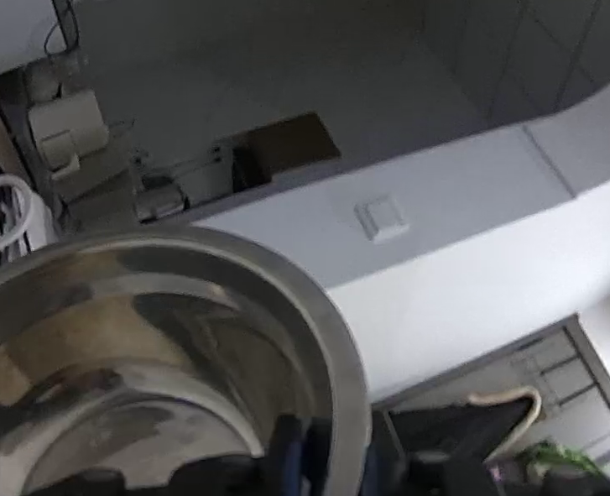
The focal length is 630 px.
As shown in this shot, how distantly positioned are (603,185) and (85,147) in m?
1.658

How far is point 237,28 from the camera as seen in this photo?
106.05 inches

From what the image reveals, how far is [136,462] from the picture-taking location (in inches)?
6.75

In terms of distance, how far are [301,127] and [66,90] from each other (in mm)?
961

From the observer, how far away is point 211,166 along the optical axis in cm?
291.5

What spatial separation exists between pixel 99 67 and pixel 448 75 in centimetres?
155.6

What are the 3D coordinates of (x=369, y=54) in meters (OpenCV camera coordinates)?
(0.295, -0.900, 2.789)

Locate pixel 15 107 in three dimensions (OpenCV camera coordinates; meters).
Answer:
(-0.975, -0.481, 1.901)

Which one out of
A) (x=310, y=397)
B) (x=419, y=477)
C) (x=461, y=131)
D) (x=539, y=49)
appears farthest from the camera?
(x=461, y=131)

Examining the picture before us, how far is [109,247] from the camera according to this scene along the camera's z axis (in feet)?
0.568

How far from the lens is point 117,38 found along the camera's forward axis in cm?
243.7

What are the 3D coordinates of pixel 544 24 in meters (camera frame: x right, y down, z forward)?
(0.821, -0.783, 1.942)

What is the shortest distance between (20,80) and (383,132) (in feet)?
4.799

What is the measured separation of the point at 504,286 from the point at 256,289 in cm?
148.0

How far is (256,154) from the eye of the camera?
2.539 m

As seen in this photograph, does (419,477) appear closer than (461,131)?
Yes

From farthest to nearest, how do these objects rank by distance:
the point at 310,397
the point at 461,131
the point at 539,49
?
1. the point at 461,131
2. the point at 539,49
3. the point at 310,397

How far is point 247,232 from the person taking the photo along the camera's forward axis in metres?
1.251

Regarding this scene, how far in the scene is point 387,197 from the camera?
1302 mm

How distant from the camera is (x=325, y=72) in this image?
2.732 m

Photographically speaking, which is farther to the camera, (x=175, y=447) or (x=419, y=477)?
(x=175, y=447)

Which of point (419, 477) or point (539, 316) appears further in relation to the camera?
point (539, 316)

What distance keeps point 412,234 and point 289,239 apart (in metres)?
0.251
